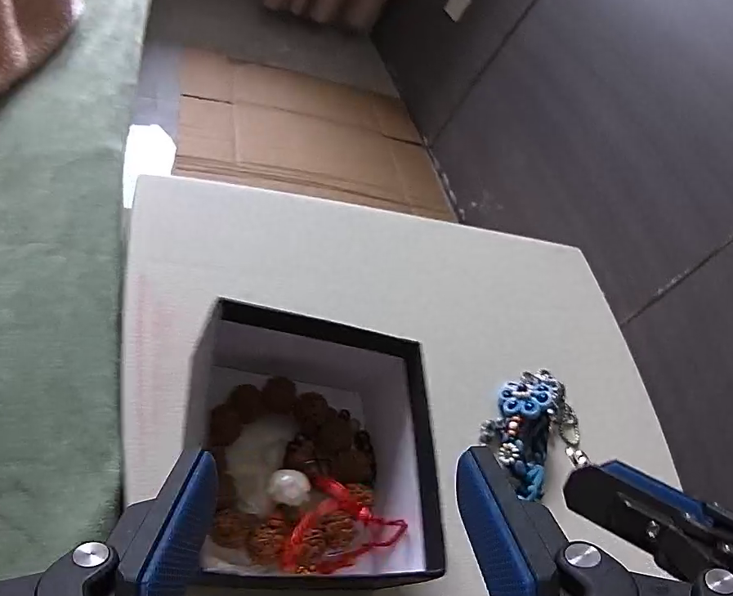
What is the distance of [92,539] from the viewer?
0.174 meters

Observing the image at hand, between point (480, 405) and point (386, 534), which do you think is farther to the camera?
point (480, 405)

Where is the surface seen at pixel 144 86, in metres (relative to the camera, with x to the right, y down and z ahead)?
(-0.515, -0.509, 1.033)

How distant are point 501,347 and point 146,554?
0.324 meters

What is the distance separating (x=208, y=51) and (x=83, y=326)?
4.111 ft

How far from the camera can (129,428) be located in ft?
0.692

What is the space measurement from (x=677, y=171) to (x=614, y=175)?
136mm

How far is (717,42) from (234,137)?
1005mm

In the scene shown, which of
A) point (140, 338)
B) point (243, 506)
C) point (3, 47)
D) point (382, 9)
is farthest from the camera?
point (382, 9)

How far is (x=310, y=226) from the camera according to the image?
0.344 metres

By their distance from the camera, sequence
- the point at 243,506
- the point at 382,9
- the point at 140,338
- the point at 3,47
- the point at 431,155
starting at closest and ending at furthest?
the point at 243,506 < the point at 140,338 < the point at 3,47 < the point at 431,155 < the point at 382,9

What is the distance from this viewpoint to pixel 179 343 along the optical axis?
0.248m

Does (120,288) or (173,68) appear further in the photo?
(173,68)

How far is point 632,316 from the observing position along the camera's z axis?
79.2 cm

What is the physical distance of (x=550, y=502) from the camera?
303 mm

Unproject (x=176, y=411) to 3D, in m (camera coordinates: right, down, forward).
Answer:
(-0.092, 0.055, 0.227)

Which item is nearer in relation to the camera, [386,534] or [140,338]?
[386,534]

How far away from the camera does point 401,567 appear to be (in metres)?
0.203

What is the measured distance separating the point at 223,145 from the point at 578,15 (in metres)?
0.834

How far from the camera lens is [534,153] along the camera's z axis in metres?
1.023

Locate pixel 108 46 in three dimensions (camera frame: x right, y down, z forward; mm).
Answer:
(-230, -234, 374)

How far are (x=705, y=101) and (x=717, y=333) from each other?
0.384 m

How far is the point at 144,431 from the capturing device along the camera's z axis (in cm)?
21.4
